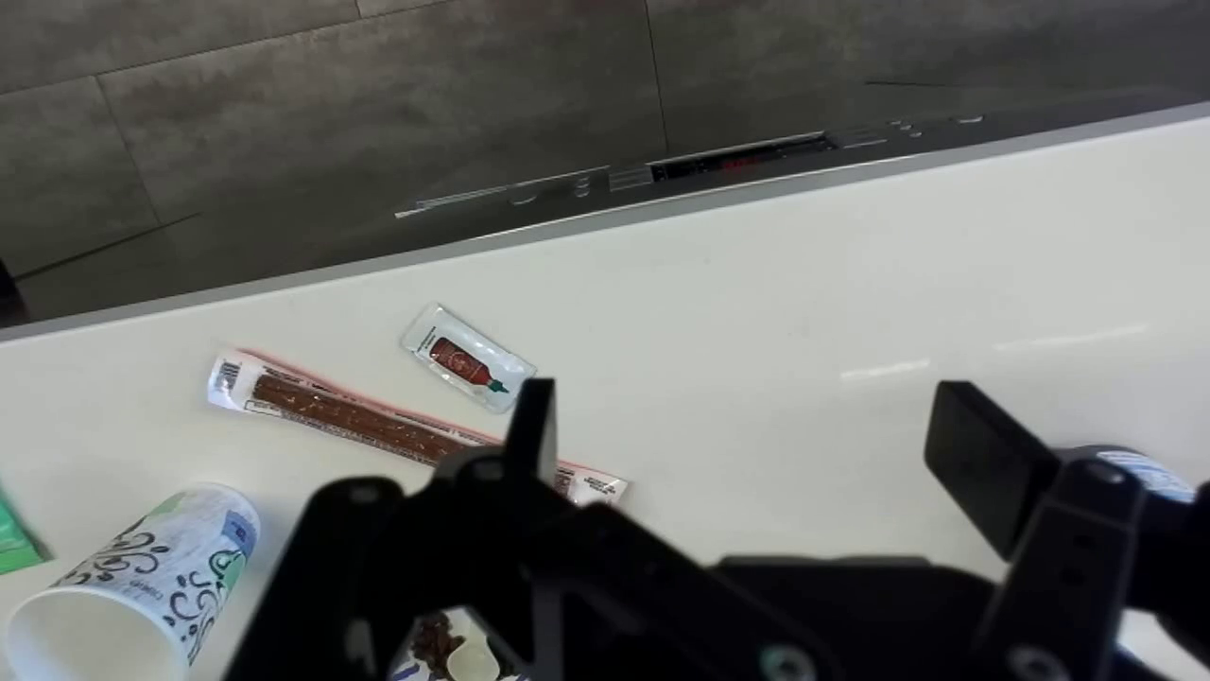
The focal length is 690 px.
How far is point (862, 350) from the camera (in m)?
0.411
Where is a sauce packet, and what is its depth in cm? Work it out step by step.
Location: (451, 348)
Endpoints: (450, 382), (482, 334)
Size in pixels = √((482 − 450)² + (382 − 334)²) = 58 px
True size ≈ 3.6 cm
Depth = focal length × true size ÷ size in pixels = 690 × 3.6 ÷ 58 = 42.8 cm
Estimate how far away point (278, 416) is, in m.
0.426
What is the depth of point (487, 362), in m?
0.409
